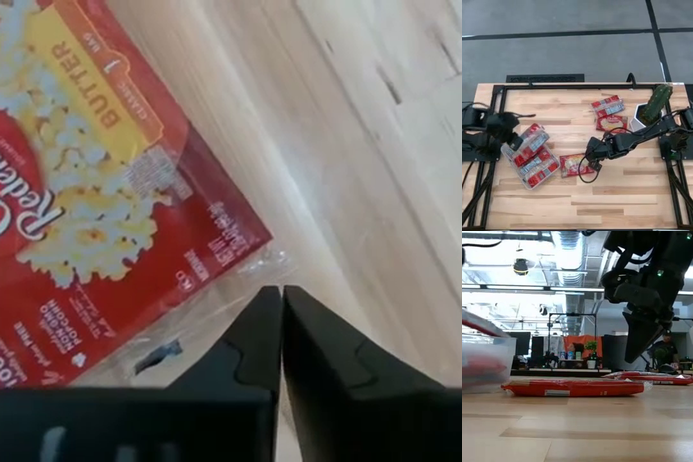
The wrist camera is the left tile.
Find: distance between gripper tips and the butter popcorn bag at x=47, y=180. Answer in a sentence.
I'd put it at 8.6 centimetres.
